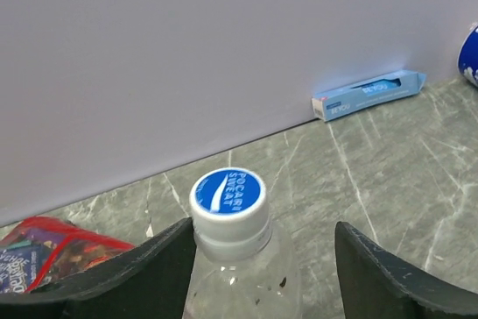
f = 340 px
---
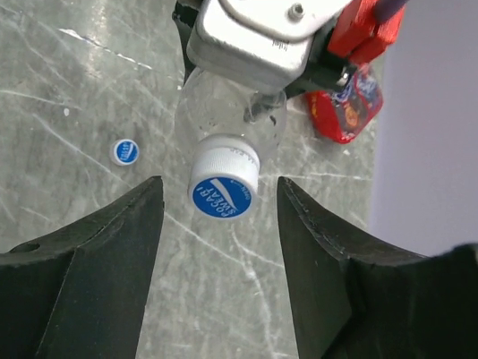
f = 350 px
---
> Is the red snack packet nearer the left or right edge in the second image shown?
right
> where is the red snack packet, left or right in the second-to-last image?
left
